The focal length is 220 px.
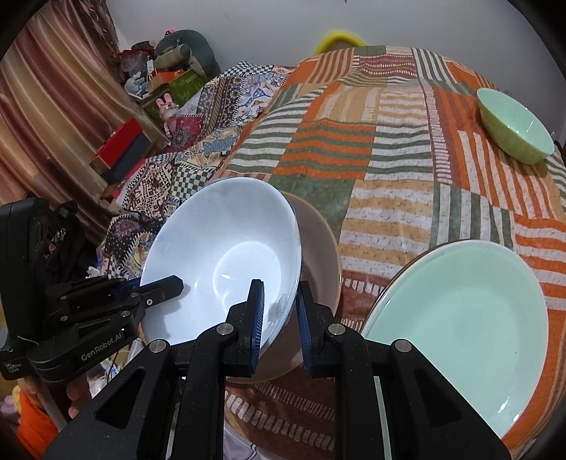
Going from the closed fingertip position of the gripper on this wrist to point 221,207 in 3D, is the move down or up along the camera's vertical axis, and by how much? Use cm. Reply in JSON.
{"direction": "up", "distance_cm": 6.0}

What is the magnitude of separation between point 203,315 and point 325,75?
0.66m

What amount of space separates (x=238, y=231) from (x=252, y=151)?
182 mm

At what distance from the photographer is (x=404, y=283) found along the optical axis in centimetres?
13.2

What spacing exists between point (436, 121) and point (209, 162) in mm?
569

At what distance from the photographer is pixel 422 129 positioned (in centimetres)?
21.0

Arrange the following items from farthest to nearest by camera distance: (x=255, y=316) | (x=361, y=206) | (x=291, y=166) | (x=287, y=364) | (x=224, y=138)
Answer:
(x=224, y=138) > (x=291, y=166) > (x=361, y=206) > (x=287, y=364) > (x=255, y=316)

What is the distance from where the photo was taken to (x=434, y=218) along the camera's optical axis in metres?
0.16

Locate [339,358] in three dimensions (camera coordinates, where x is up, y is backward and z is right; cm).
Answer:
(-4.4, -6.7, 2.2)

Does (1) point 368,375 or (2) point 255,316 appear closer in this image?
(1) point 368,375

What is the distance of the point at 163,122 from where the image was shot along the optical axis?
33.22 inches

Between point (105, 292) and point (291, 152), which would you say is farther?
point (291, 152)

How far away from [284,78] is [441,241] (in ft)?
2.57

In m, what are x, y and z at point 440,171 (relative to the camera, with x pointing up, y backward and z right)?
(0.064, -0.168, 0.165)

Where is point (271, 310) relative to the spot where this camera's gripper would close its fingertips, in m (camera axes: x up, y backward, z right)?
(-0.015, -0.014, -0.005)

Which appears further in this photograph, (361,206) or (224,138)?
(224,138)

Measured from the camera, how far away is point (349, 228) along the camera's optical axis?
19.5 cm

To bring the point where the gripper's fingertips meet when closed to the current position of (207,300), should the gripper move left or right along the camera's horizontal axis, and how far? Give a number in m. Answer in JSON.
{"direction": "left", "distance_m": 0.061}

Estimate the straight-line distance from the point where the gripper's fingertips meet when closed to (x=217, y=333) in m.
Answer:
0.06

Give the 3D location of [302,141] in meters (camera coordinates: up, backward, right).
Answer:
(0.131, -0.285, 0.036)

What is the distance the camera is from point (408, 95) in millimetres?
252

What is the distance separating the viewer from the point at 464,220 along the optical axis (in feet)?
0.47

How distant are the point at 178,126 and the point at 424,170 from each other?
0.93 metres

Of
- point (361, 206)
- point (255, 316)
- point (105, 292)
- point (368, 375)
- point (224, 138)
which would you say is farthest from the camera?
point (224, 138)

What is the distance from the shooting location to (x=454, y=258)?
123mm

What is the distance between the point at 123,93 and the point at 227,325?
1.88m

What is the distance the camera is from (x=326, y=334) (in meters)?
0.08
